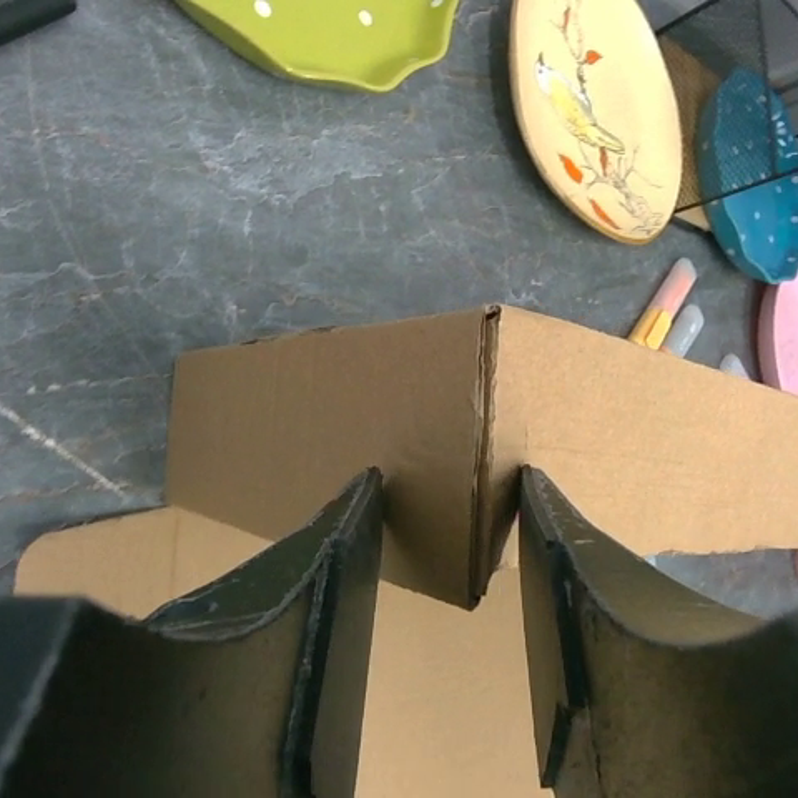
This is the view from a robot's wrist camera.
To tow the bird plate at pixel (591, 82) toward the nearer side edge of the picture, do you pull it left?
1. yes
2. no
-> 2
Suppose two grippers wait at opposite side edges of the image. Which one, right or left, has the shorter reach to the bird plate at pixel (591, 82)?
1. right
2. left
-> 1
